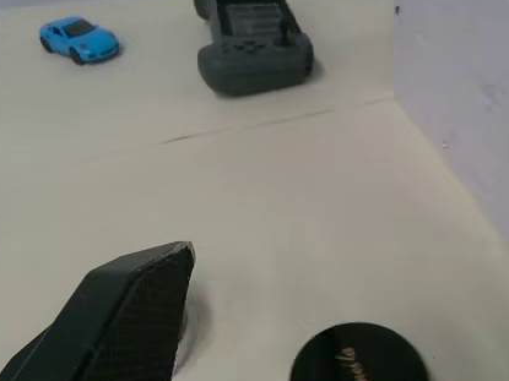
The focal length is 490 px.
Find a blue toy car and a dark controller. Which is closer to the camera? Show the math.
Blue toy car: at (71, 37), depth: about 45.5 cm
Dark controller: at (259, 53), depth: about 38.0 cm
Depths: 38.0 < 45.5
Closer: dark controller
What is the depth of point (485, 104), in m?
0.243
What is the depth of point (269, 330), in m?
0.224
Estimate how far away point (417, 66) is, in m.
0.318
